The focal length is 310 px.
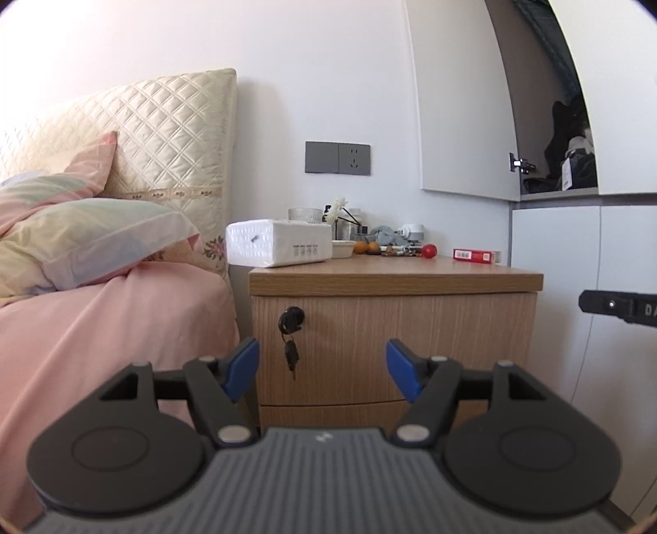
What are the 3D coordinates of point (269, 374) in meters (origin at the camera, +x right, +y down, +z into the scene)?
(-0.065, 0.116, 0.333)

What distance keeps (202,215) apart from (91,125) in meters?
0.432

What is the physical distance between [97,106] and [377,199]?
0.810 m

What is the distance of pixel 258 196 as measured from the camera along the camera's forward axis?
73.5 centimetres

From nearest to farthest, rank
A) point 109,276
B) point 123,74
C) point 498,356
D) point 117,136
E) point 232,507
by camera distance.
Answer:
point 232,507
point 109,276
point 498,356
point 117,136
point 123,74

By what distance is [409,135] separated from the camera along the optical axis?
0.753 m

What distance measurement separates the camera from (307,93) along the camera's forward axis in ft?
2.330

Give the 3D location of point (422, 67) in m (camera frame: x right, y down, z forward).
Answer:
(0.278, -0.594, 0.704)

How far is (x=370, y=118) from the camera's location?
0.737 meters

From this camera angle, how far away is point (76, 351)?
158mm

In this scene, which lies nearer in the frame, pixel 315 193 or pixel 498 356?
pixel 498 356

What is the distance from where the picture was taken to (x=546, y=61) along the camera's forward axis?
71.6 cm

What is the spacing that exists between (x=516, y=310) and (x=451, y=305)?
109 millimetres

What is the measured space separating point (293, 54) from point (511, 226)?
821 mm

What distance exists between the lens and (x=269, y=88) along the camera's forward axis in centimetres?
69.8

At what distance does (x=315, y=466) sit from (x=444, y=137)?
869 mm

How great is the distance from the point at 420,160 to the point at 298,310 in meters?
0.612

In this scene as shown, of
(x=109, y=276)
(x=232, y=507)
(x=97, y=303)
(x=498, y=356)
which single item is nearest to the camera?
(x=232, y=507)

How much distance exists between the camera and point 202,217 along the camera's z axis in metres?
0.599

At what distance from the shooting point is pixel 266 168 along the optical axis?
2.386ft

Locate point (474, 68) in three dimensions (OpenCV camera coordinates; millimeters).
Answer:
(464, -641, 712)

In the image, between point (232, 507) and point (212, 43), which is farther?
point (212, 43)

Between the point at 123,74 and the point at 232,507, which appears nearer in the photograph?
the point at 232,507
